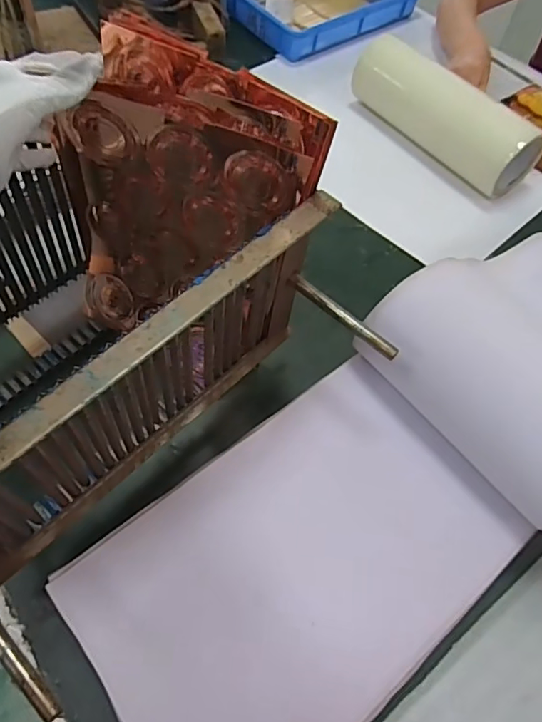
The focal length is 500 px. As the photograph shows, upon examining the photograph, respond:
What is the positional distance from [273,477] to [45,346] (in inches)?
12.65

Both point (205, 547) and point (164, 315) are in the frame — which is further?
point (205, 547)

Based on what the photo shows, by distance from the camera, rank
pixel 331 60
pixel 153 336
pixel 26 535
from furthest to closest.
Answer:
pixel 331 60
pixel 26 535
pixel 153 336

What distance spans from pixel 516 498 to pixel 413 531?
0.315 feet

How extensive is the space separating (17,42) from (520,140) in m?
0.77

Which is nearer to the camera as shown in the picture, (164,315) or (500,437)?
(164,315)

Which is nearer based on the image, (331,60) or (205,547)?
(205,547)

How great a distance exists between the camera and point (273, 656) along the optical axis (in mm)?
430

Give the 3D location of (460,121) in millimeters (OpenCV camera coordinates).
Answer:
(280, -356, 770)

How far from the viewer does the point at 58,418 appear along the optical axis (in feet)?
0.95

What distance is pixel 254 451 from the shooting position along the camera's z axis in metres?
0.50

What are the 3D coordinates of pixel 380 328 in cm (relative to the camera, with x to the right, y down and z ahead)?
(11.0, -3.3, 51.3)

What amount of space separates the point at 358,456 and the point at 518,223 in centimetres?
49.1

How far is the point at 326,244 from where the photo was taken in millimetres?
700

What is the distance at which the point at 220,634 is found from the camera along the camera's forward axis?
437mm

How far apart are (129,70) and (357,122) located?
0.55 metres

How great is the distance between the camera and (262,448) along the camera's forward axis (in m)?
0.50

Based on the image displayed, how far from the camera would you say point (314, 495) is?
1.611ft

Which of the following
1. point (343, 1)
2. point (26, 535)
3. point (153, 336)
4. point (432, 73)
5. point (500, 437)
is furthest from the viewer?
point (343, 1)

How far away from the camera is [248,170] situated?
412 mm

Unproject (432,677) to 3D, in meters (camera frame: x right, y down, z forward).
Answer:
(0.144, 0.284, 0.448)

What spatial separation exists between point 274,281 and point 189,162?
127mm

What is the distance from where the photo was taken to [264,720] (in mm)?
404
